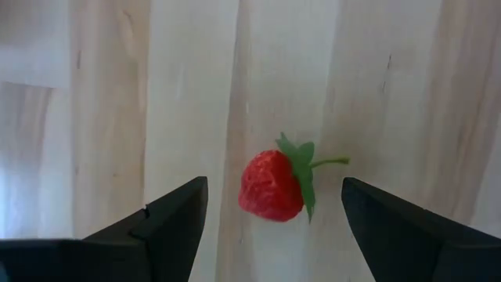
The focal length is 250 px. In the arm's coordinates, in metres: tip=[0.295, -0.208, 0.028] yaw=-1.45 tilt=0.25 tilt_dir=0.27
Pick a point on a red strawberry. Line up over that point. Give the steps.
Red strawberry: at (270, 198)
Going straight down, the gripper lands at: (274, 180)
Error right in the picture ≈ -0.002 m
Error up in the picture ≈ -0.008 m
Picture right, in the arm's axes = (cos(yaw), sin(yaw)) = (cos(-1.45), sin(-1.45)) = (0.121, -0.993)
Picture up, in the arm's axes = (-sin(yaw), cos(yaw)) = (0.993, 0.121)
Move = error right × picture right + error up × picture up = -0.002 × (0.121, -0.993) + (-0.008) × (0.993, 0.121) = (-0.008, 0.001) m
Goal = tip + move = (0.295, -0.208) + (-0.008, 0.001) = (0.287, -0.207) m
Length of the move = √((-0.008)² + 0.001²) = 0.008 m
Already lined up (within 0.02 m)? 0.008 < 0.02, so yes
